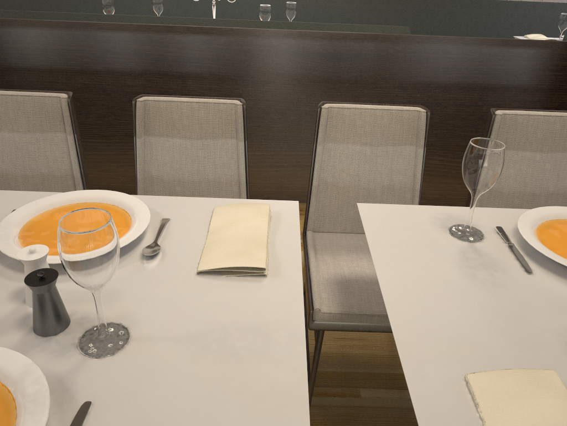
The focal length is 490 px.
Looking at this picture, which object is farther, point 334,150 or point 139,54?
point 139,54

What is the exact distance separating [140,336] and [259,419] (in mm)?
259

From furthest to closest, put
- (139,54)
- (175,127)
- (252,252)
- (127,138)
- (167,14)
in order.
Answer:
(167,14), (127,138), (139,54), (175,127), (252,252)

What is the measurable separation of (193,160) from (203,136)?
0.29ft

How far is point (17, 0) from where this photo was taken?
4.47m

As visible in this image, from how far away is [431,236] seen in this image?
116 centimetres

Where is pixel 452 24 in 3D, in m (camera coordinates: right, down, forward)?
(1.57, -1.55, 4.54)

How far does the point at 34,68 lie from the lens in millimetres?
2571

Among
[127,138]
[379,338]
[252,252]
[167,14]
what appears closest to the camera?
[252,252]

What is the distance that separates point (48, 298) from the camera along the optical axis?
800mm

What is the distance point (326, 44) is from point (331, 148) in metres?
1.07

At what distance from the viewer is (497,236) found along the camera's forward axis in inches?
45.9

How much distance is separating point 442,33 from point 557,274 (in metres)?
4.00

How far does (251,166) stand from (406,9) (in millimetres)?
2615

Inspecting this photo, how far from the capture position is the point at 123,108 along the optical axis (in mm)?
2665

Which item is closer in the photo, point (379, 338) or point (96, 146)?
point (379, 338)

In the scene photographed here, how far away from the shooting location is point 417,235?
3.80ft

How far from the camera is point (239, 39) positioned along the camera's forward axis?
250 centimetres

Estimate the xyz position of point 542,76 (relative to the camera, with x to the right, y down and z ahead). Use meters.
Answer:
(1.36, -0.61, 2.58)

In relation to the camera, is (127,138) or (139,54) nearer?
(139,54)

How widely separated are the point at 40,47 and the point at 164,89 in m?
0.65

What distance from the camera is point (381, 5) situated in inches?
176

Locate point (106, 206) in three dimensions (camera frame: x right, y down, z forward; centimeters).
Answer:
(-43, 3, 119)
